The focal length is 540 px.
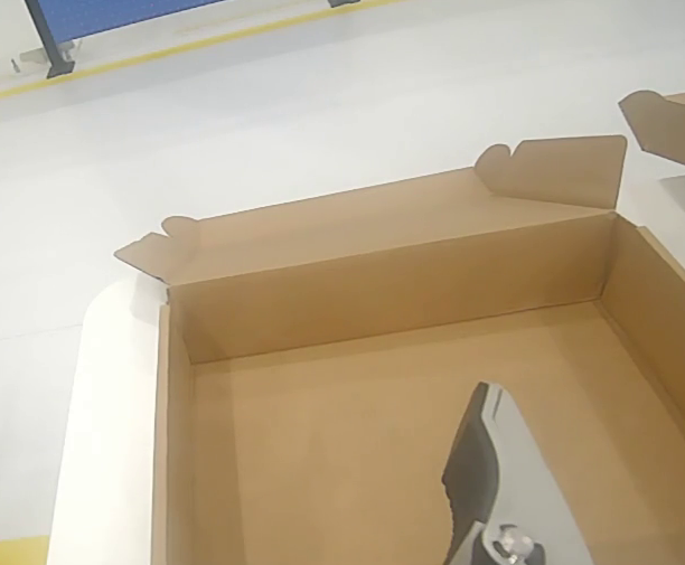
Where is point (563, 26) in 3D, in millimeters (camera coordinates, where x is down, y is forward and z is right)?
(-1019, 2519, 869)

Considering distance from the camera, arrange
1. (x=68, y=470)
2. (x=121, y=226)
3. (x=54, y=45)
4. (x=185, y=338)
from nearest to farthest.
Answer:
(x=68, y=470) < (x=185, y=338) < (x=121, y=226) < (x=54, y=45)

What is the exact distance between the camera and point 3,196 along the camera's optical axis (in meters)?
1.971

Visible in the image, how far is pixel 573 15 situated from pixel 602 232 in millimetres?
2539

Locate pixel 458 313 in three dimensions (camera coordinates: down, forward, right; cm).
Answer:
(2.4, 42.4, 8.3)

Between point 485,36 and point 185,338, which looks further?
point 485,36

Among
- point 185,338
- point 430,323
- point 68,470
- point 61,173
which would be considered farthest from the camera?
point 61,173

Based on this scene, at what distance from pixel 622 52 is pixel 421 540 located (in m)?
2.435

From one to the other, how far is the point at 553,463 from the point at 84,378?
33.1 centimetres

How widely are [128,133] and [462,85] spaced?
1.325 metres

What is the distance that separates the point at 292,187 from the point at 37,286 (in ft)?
2.962

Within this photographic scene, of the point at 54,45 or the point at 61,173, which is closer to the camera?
the point at 61,173

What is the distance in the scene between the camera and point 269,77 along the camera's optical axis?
244.9 cm

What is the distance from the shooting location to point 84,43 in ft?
9.434

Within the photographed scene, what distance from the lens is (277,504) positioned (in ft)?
1.042

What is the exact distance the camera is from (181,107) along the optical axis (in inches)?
91.91

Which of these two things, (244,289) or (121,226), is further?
(121,226)

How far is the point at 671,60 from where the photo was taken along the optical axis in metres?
2.241

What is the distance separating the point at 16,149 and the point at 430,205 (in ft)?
7.716

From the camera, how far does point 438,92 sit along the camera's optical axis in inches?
86.95

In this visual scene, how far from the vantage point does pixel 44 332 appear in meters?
1.435

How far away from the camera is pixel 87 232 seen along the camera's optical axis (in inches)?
69.44

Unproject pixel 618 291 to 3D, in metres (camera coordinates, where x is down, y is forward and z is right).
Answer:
(0.008, 0.416, 0.186)
